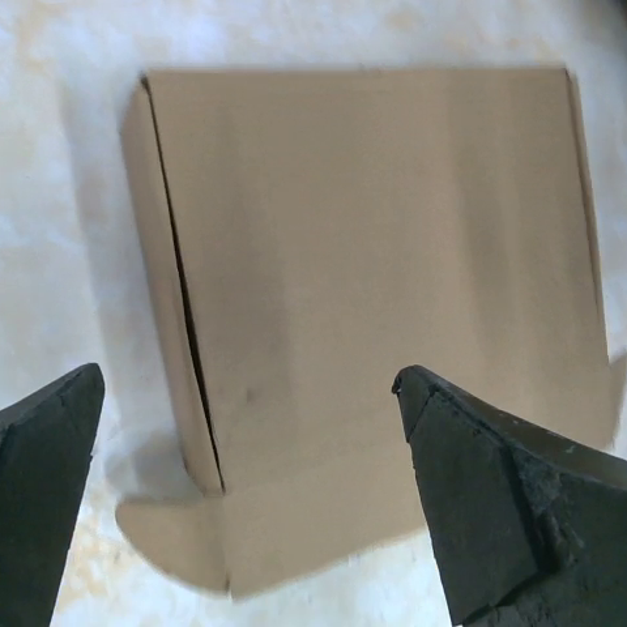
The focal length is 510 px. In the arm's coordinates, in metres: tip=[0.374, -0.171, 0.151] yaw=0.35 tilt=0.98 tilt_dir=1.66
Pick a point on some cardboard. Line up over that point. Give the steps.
Cardboard: at (349, 227)
Where the gripper would land: (199, 369)
Error right in the picture ≈ 0.073 m
Error up in the picture ≈ 0.065 m
Picture right, in the arm's axes = (cos(yaw), sin(yaw)) = (cos(0.35), sin(0.35)) = (0.939, 0.343)
Picture up, in the arm's axes = (-sin(yaw), cos(yaw)) = (-0.343, 0.939)
Move = error right · picture right + error up · picture up = 0.073 · (0.939, 0.343) + 0.065 · (-0.343, 0.939) = (0.046, 0.086) m
Target = tip + move = (0.374, -0.171) + (0.046, 0.086) = (0.420, -0.085) m
Length of the move = √(0.046² + 0.086²) = 0.098 m
Lined up before moving (within 0.02 m)? 0.098 ≥ 0.02, so no
